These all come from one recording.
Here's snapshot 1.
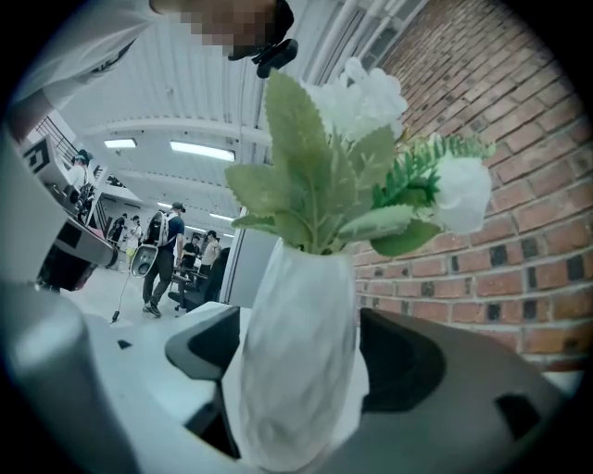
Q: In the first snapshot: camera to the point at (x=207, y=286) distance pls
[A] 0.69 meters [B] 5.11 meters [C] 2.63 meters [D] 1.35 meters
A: D
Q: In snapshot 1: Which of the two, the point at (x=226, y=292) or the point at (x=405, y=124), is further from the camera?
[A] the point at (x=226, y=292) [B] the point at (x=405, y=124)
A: A
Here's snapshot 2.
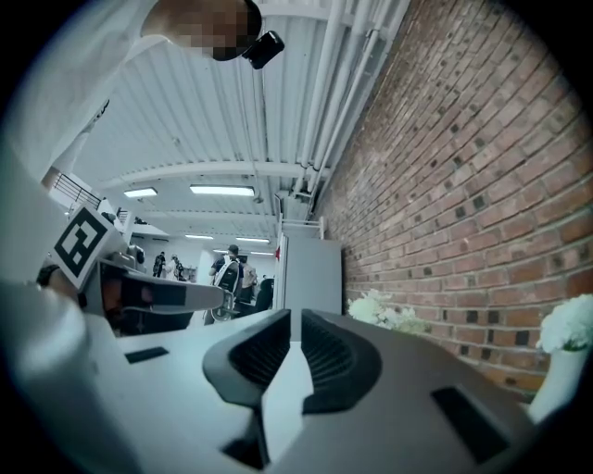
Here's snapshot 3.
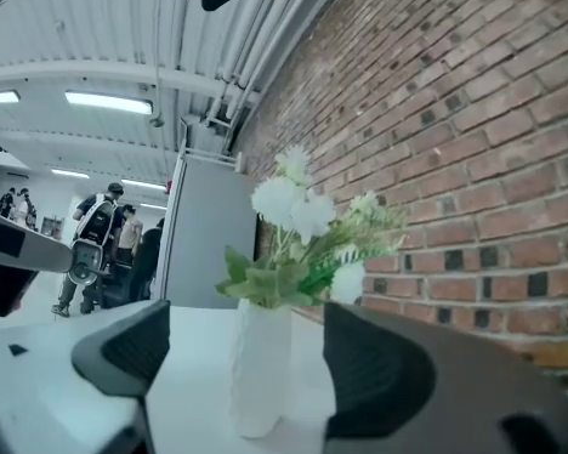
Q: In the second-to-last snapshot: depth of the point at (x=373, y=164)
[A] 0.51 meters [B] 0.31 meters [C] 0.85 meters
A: C
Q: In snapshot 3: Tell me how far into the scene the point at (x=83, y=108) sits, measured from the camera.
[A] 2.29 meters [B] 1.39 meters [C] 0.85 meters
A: B
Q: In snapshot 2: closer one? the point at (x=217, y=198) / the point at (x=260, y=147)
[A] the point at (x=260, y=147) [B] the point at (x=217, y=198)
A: A
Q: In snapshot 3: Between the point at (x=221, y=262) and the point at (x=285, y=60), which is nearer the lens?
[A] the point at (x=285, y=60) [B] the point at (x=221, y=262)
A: B
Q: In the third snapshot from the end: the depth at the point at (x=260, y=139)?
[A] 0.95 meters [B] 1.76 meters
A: B
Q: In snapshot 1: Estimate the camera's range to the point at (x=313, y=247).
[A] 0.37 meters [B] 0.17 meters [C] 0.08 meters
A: C
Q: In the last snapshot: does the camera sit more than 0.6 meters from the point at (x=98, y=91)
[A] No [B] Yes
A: B
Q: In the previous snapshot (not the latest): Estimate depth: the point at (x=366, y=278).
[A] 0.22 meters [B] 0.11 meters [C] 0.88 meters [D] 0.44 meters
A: C
